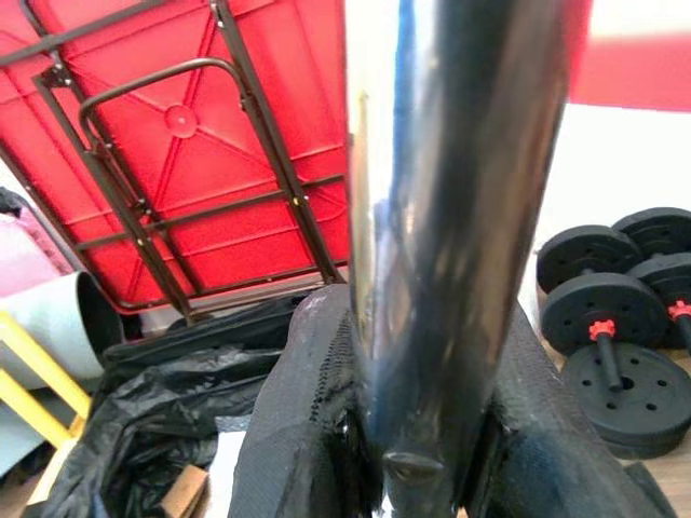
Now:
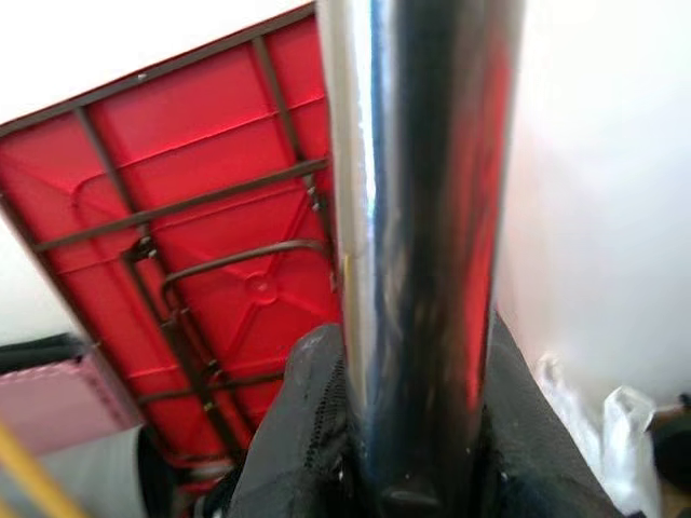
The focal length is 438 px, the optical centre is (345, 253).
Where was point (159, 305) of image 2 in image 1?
[79, 135]
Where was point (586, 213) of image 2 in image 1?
hidden
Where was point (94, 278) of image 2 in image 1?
[14, 115]
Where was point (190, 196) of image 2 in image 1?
[98, 18]
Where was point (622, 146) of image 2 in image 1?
out of view
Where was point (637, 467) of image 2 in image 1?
hidden
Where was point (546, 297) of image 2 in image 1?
hidden
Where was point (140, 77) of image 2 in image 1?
out of view
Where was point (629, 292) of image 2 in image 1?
hidden
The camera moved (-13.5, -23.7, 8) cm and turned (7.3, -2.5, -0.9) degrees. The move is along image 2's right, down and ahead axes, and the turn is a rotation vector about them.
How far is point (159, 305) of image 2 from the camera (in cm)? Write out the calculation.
Match in image 1: (79, 135)
Lens distortion: small
Without the rotation = (79, 135) rotated by (-7.3, 2.5, 0.9) degrees = (112, 192)
Parallax in y = 192 - 305 = -113 px
Pixels from centre = 192 - 253 = -61 px
Depth = (focal length · move down - pixels from centre · move ahead) / parallax = (438 · (-23.7) - (-61) · 8) / (-113) = (-10380.6 - (-488)) / (-113) = -9892.6 / (-113) = 87.5 cm
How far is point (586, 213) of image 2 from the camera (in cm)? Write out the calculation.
Match in image 1: hidden, so can't triangulate
Depth ≈ 82.4 cm
